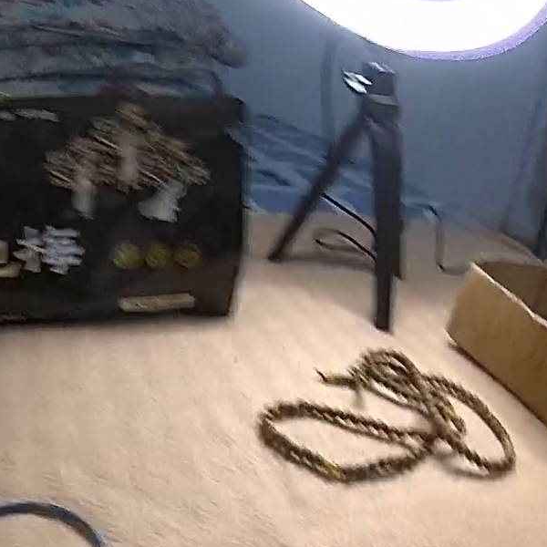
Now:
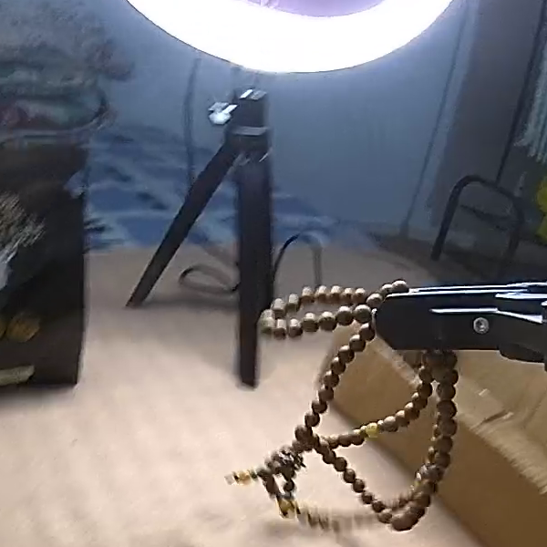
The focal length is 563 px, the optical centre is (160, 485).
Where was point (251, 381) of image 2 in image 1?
[386, 327]
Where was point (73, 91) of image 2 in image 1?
[188, 75]
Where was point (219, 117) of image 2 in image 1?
[355, 86]
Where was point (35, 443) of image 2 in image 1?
[199, 358]
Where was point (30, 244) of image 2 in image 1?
[195, 182]
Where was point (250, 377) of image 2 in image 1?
[385, 324]
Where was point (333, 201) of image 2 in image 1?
[437, 194]
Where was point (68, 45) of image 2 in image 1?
[183, 29]
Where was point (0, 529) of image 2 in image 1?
[173, 422]
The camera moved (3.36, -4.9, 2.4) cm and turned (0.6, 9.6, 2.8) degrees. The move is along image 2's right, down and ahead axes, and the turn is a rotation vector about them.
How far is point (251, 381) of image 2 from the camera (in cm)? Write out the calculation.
In image 1: (386, 327)
Lens distortion: too large to triangulate
Depth ≈ 38.2 cm
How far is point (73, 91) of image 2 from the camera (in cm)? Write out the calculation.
In image 1: (188, 75)
Lens distortion: too large to triangulate
Depth ≈ 86.1 cm
